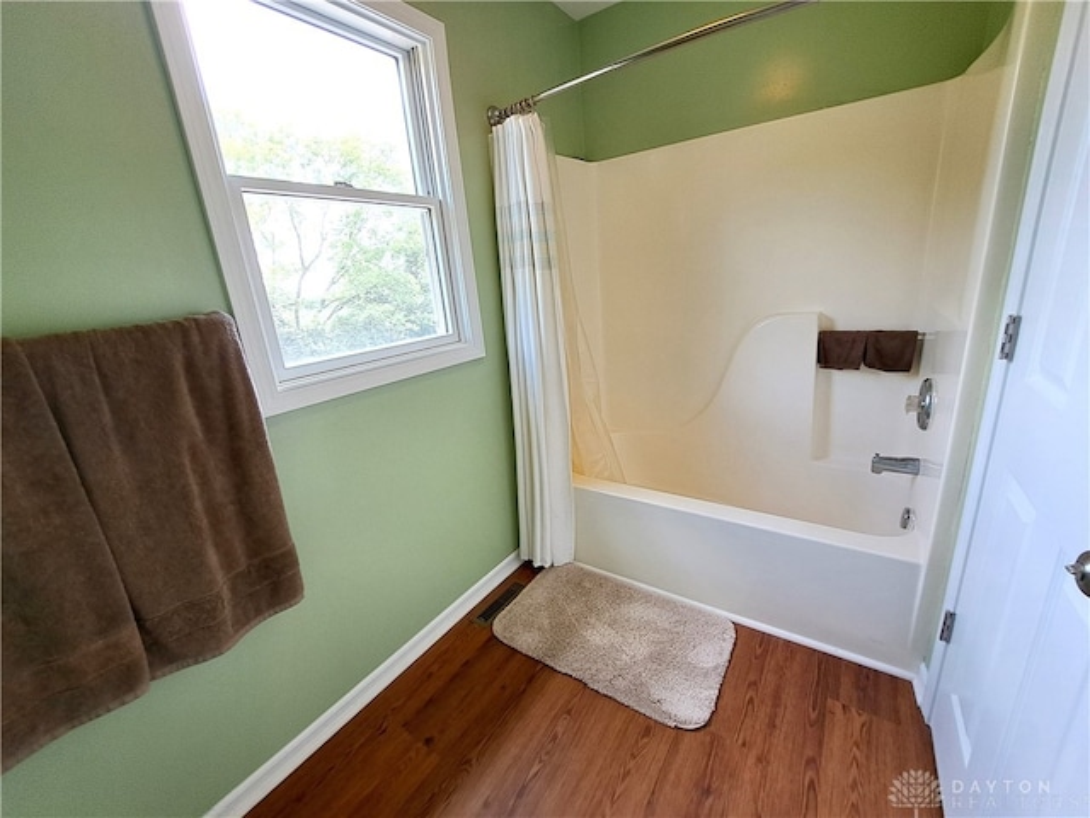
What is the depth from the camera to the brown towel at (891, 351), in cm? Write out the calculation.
Opposite edges: (864, 351), (916, 351)
Real size across the view ≈ 21.5 cm
Size in pixels = 916 - 864 = 52 px
Focal length ≈ 440 px
Distance = focal length · real size / size in pixels = 440 · 21.5 / 52 = 181.9 cm
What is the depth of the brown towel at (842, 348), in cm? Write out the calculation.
Opposite edges: (817, 350), (865, 350)
Real size across the view ≈ 21.0 cm
Size in pixels = 865 - 817 = 48 px
Distance = focal length · real size / size in pixels = 440 · 21.0 / 48 = 192.5 cm
